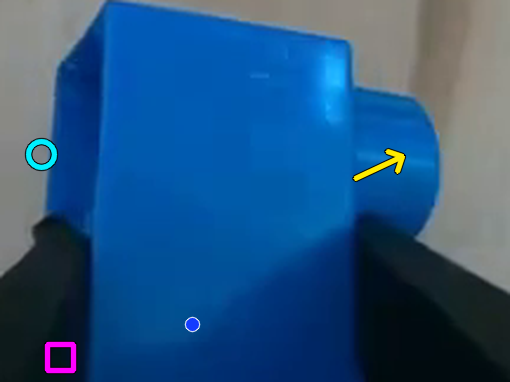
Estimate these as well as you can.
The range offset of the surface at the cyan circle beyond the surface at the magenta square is 6.7 centimeters.
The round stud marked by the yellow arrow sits 11.7 centimeters from the camera.
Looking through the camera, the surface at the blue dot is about 9.4 centimeters away.
